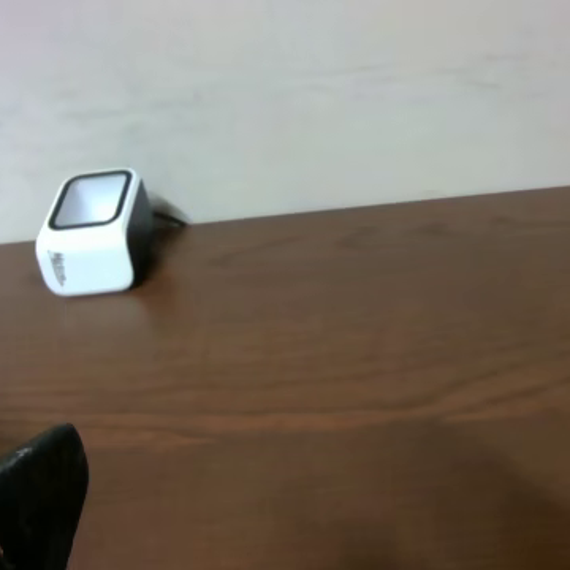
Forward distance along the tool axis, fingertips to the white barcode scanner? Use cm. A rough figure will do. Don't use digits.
thirty-six centimetres
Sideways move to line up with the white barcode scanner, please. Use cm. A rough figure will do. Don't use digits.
left twenty-three centimetres
